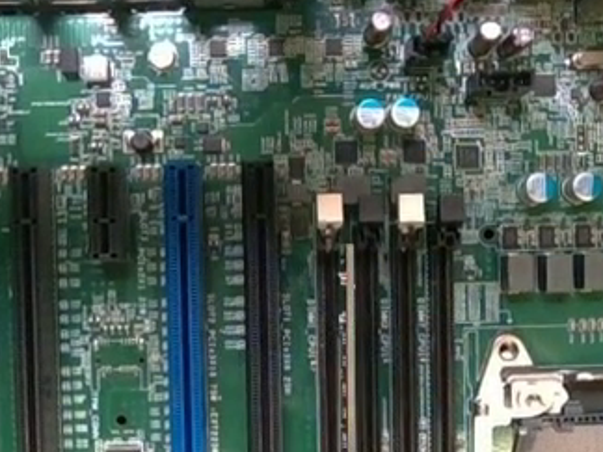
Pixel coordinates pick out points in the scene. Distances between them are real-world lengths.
Q: Measure the straight-line distance from point (581,385) to point (93,434). Use a full sentence.
A: Measured in 3D, the distance from point (581,385) to point (93,434) is 13.6 centimeters.
Q: What's the spatial distance between point (220,34) and point (112,302)? Use a full sentence.
A: The actual distance between point (220,34) and point (112,302) is close to 7.9 centimeters.
Q: Range to point (93,434)? Use a full sentence.
A: Relative to the camera, point (93,434) sits at a depth of 19.9 centimeters.
